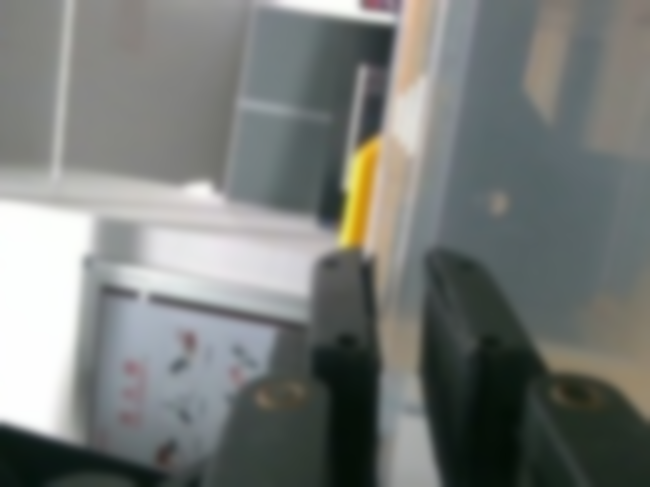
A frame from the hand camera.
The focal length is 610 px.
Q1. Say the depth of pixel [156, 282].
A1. 4.8 ft

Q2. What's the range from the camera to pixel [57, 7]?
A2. 7.1 ft

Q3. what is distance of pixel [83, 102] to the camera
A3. 7.6 ft

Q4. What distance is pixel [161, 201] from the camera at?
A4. 6.0 ft

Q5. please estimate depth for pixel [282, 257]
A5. 4.5 ft

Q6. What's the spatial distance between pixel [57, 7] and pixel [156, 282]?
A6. 4.2 ft

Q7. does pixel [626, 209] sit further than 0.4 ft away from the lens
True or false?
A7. True

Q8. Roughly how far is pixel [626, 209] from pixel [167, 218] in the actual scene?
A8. 4.8 ft

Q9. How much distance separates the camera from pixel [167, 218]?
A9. 5.1 ft

